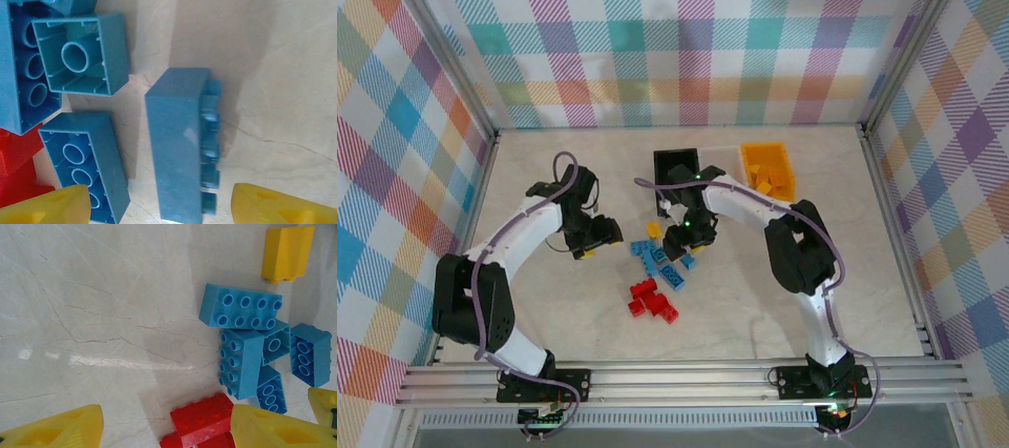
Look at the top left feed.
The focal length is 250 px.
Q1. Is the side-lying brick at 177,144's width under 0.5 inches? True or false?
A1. False.

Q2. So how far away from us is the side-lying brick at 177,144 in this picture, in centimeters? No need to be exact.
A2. Estimated at 9 centimeters.

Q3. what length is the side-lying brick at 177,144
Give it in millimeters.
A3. It measures roughly 68 millimeters.

